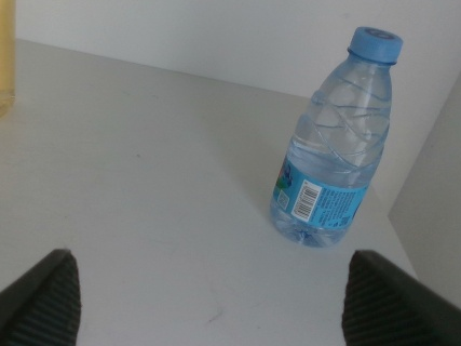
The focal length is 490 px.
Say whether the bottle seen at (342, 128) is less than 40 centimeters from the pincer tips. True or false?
True.
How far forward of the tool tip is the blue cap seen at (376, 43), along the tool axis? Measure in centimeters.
22.0 centimeters or so.
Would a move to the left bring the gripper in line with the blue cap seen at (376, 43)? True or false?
False.
